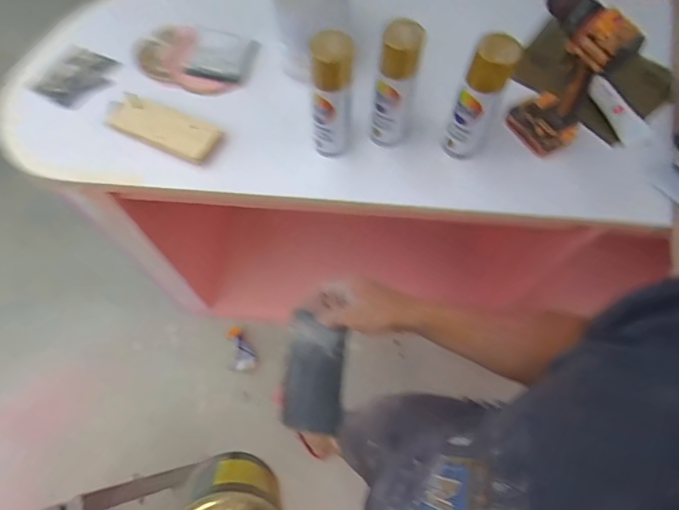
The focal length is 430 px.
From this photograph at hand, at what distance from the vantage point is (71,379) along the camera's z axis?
132.5cm

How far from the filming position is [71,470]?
1.226m

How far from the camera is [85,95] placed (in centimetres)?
82.0

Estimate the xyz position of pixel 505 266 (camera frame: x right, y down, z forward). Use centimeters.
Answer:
(41.5, 2.9, 106.3)

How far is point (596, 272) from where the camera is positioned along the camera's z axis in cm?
93.3

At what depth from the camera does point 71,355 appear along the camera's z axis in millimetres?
1358

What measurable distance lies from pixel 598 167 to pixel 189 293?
110.2 centimetres

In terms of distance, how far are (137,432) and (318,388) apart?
107.6cm

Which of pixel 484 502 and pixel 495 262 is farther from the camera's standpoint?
pixel 495 262

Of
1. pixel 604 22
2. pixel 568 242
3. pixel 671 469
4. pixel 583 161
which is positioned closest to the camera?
pixel 671 469

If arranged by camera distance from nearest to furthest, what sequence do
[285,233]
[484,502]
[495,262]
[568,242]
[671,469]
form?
1. [671,469]
2. [484,502]
3. [568,242]
4. [495,262]
5. [285,233]

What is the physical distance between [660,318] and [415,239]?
867mm

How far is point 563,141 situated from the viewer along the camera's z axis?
73.8 centimetres

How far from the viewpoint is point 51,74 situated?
2.762 ft

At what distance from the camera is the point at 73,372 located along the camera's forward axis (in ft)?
4.378

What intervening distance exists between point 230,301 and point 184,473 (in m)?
0.495

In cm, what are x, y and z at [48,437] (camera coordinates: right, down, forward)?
(-85.3, 53.5, 125.0)

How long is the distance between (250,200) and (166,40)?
425mm

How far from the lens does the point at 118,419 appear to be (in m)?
1.319

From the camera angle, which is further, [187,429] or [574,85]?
[187,429]

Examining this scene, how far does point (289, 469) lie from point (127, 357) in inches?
24.98

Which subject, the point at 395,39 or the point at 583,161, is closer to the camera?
the point at 395,39

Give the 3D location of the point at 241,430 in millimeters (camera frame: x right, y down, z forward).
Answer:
(-313, 563, 1365)
